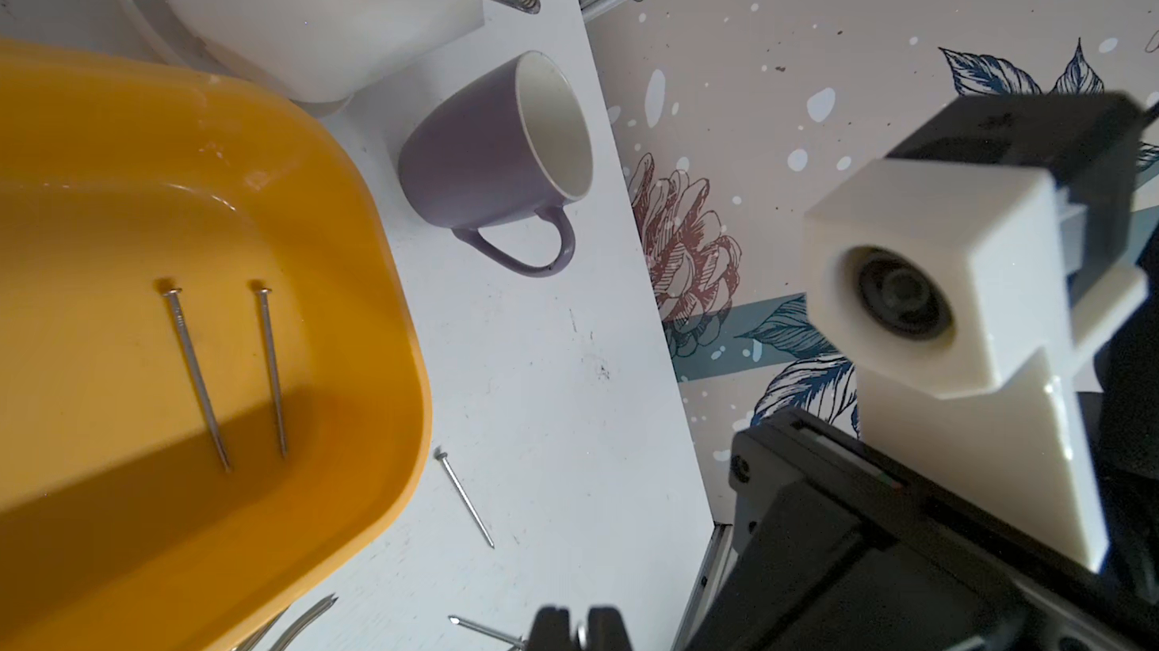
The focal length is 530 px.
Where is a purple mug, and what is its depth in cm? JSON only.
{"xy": [494, 162], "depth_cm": 29.3}
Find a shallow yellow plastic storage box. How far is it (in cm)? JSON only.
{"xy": [60, 561], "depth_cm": 17.3}
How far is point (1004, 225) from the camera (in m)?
0.069
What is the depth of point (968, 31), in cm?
55.2
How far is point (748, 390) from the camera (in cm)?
74.3
